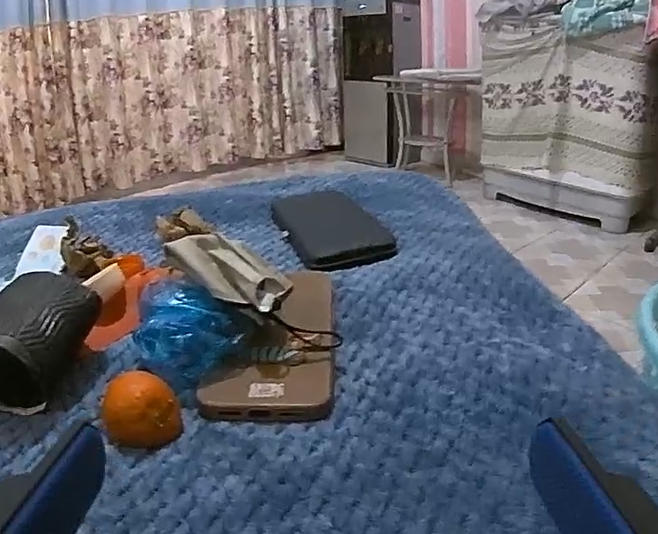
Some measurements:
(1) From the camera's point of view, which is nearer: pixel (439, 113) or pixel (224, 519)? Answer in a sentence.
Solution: That's pixel (224, 519).
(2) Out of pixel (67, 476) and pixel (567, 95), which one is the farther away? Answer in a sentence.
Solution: My answer is pixel (567, 95).
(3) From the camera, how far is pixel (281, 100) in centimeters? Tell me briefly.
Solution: Close to 295cm.
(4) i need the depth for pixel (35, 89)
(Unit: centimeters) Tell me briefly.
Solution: About 203cm from the camera.
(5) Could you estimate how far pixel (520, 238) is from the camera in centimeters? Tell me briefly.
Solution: Close to 183cm.
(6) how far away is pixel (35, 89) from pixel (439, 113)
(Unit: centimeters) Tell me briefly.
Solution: Around 207cm, point to point.
